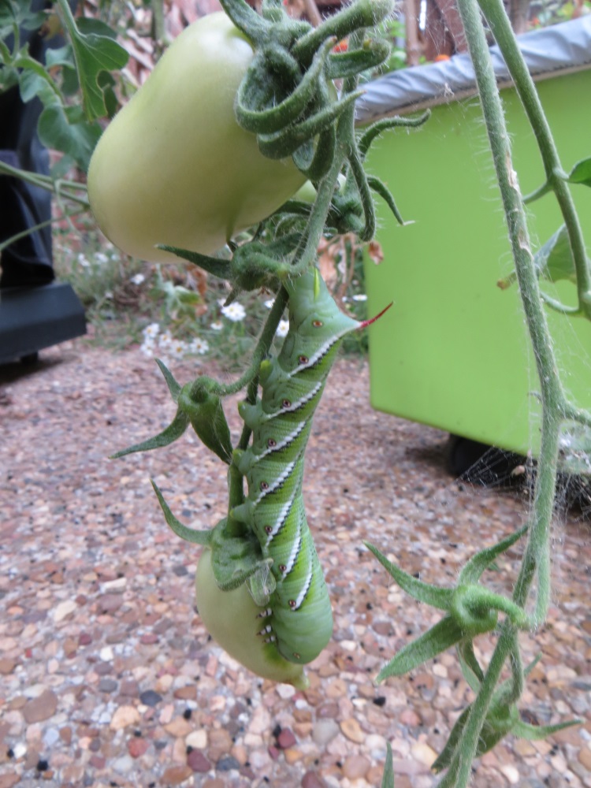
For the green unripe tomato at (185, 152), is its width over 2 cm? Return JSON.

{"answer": true}

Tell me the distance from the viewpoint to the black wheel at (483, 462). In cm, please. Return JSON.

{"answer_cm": 60.1}

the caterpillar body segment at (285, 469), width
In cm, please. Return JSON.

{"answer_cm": 1.4}

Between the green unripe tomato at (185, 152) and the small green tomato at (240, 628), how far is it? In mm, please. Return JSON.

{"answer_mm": 95}

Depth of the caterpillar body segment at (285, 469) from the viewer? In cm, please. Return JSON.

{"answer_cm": 19.4}

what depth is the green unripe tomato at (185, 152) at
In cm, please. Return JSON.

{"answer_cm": 14.9}

